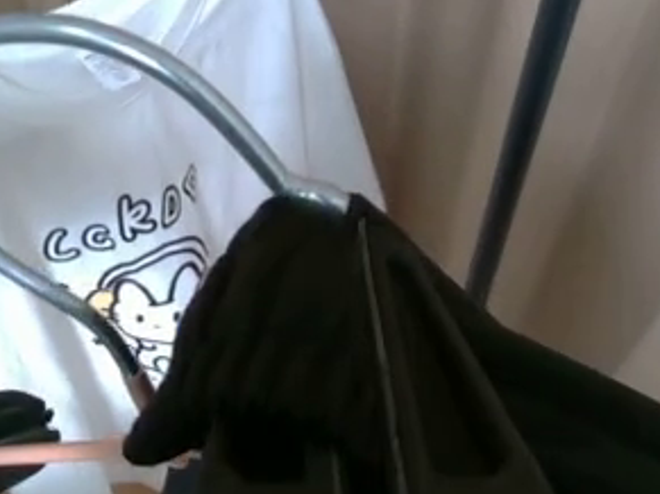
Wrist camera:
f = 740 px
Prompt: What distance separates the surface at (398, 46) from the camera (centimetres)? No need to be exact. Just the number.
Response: 75

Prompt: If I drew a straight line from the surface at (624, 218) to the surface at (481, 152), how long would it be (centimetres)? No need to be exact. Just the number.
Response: 18

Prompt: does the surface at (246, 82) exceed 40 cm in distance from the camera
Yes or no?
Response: yes

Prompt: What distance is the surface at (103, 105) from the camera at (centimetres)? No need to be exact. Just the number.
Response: 51

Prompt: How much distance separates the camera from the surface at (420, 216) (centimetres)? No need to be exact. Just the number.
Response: 85

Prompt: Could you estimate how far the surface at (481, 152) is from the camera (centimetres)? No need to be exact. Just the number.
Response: 72

